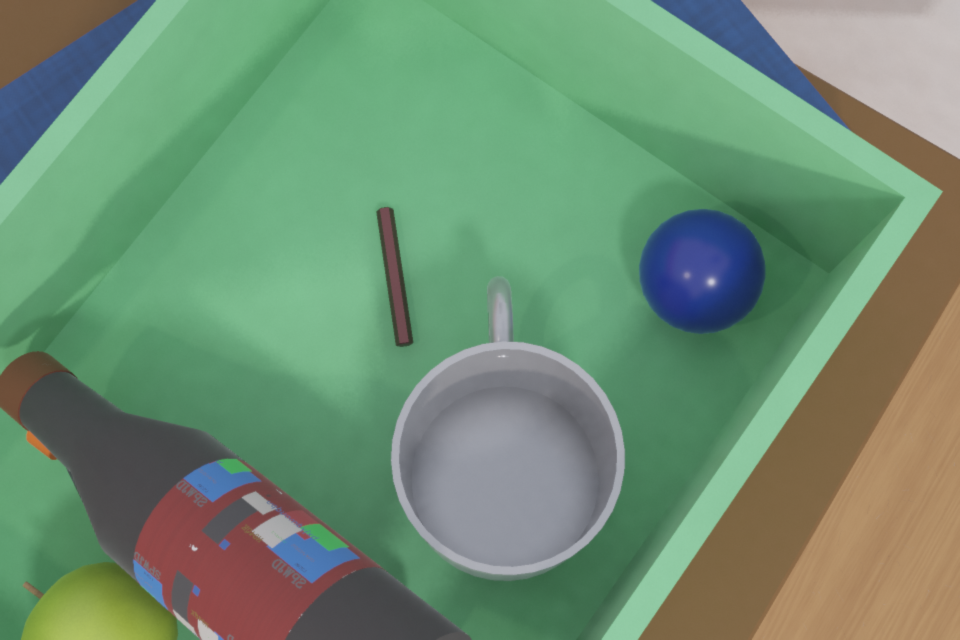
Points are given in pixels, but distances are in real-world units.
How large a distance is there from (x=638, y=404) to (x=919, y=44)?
0.343 metres

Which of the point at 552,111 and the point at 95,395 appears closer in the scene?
the point at 95,395

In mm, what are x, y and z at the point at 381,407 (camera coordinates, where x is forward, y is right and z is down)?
(612, -46, 41)

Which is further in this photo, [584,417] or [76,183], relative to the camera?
[584,417]

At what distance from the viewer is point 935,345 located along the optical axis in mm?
1386

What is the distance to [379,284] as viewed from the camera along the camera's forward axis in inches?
24.62

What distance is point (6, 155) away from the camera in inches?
25.35

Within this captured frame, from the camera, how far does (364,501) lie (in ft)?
1.978

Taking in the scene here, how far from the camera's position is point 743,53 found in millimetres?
654

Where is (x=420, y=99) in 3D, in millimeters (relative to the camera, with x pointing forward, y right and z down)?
(646, -29, -109)

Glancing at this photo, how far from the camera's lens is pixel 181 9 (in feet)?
1.742

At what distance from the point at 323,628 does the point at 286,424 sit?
18.8 cm

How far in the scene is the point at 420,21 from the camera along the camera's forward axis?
0.655 meters

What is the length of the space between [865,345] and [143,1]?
39.5cm

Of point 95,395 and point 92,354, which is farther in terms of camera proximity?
point 92,354

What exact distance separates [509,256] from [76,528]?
0.237m

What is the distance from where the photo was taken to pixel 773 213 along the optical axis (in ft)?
1.989
